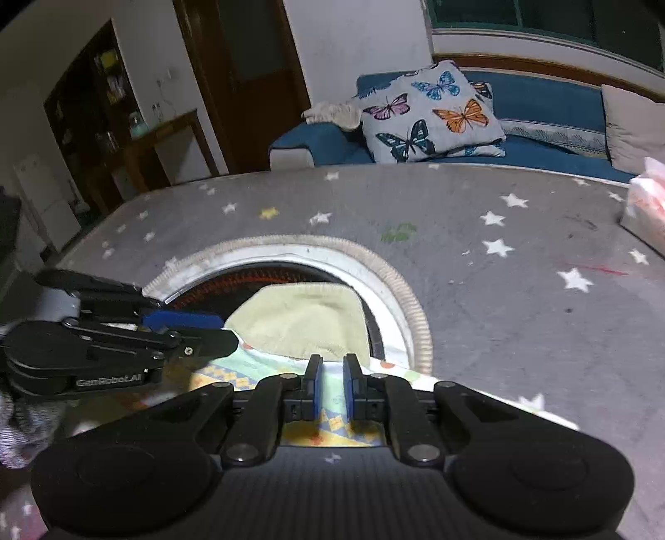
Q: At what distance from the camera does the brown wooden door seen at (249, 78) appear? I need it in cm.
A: 185.3 centimeters
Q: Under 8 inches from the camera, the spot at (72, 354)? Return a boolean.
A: True
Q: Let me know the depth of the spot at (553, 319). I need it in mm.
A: 167 millimeters
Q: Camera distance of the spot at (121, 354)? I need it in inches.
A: 4.8 inches
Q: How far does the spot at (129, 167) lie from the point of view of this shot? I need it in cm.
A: 163.5 centimeters
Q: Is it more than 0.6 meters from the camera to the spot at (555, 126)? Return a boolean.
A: True
